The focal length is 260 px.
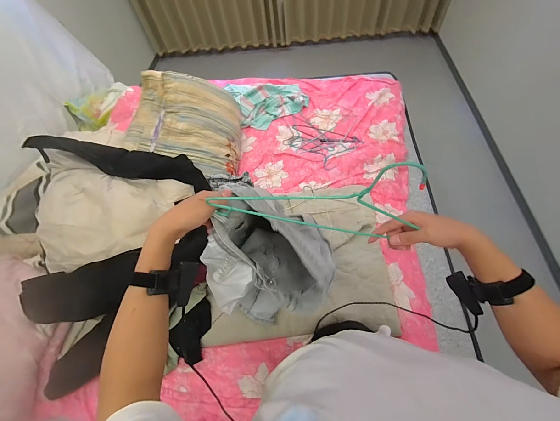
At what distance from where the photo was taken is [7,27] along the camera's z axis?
1518mm

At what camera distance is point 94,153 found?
105.6 cm

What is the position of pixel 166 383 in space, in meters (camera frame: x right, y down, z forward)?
(-0.426, 0.646, 0.969)

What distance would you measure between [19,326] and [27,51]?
166.5 cm

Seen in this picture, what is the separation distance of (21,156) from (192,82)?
1068mm

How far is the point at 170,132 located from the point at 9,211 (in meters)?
0.727

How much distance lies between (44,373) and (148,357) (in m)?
0.992

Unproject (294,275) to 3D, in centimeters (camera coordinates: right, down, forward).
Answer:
(3.9, 17.8, 70.5)

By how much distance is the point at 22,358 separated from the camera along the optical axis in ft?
3.017

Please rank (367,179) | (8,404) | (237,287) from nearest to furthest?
(237,287) → (8,404) → (367,179)

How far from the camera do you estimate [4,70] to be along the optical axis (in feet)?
4.981

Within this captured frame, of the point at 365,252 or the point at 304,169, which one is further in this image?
the point at 304,169

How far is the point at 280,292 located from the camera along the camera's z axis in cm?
62.0

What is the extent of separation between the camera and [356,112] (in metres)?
1.671

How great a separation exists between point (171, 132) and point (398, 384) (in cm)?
128.7

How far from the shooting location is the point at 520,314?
0.388 metres

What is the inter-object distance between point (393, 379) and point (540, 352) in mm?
262

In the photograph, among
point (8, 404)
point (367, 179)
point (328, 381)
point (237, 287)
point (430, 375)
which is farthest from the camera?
point (367, 179)

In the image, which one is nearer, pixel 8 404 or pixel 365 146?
pixel 8 404

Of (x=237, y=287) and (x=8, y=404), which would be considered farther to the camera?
(x=8, y=404)

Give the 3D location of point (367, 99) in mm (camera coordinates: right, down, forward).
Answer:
(593, -745, 1744)

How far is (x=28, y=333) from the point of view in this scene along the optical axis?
94.8 cm

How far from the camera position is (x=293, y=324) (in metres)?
1.007
